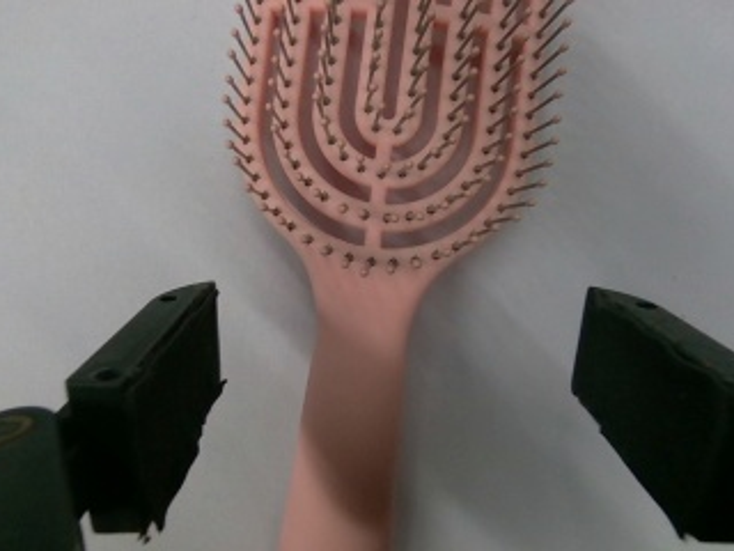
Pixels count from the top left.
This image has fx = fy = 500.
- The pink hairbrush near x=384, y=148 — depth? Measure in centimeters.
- 11.3 cm
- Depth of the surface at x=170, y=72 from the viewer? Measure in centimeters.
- 12.3 cm
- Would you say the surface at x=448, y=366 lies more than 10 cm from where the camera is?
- Yes
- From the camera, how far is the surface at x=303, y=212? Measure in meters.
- 0.112 m
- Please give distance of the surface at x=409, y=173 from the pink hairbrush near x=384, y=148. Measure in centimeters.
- 0.8 cm
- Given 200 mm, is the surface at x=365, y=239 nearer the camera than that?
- Yes
